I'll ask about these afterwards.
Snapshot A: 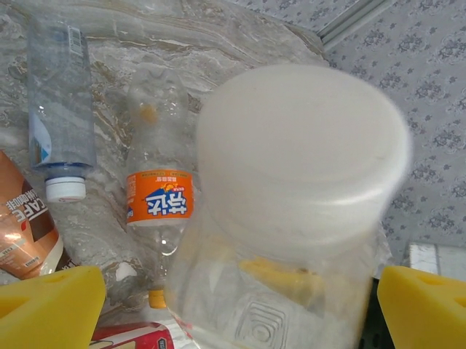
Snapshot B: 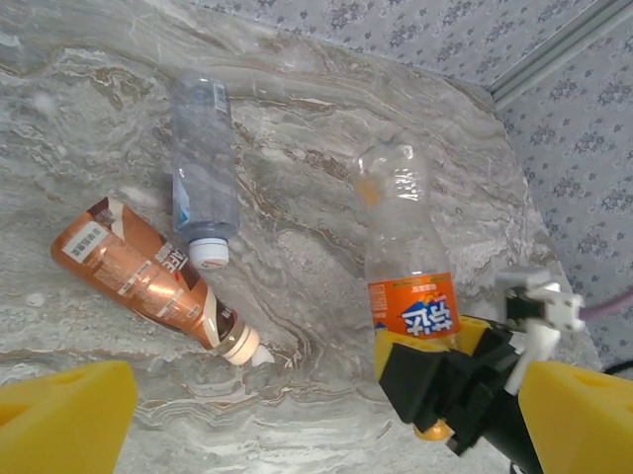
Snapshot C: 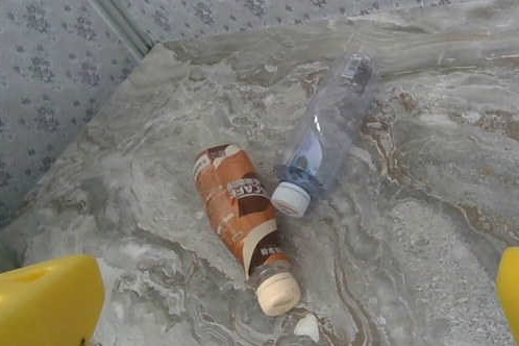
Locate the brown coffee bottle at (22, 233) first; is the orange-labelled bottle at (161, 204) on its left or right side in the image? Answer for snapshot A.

Right.

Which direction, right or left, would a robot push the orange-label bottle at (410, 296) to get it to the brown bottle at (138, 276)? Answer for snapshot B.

Left.

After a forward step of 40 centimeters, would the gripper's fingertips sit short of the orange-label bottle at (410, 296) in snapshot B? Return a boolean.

False

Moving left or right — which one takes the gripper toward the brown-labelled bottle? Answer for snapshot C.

Left.

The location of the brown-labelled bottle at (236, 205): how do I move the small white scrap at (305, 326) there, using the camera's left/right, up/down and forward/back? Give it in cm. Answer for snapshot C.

Left by 5.9 centimeters / up by 8.3 centimeters / forward by 4.1 centimeters.

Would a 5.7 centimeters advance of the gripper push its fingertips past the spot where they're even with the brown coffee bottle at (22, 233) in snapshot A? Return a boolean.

False

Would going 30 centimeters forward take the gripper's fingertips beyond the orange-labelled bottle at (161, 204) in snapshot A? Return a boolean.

True

